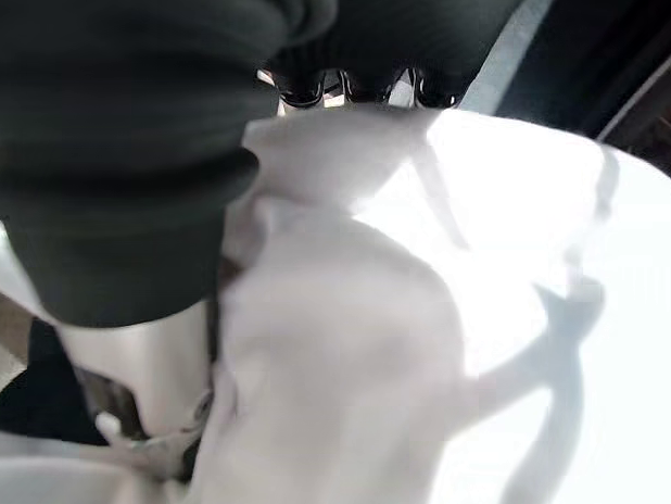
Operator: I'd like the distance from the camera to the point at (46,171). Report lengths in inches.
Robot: That's 2 inches.
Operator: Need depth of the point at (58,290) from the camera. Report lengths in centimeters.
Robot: 6 centimeters, roughly.
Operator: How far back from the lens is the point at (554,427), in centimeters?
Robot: About 9 centimeters.
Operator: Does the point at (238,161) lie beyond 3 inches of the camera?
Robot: No.
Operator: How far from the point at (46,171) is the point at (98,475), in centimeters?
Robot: About 8 centimeters.
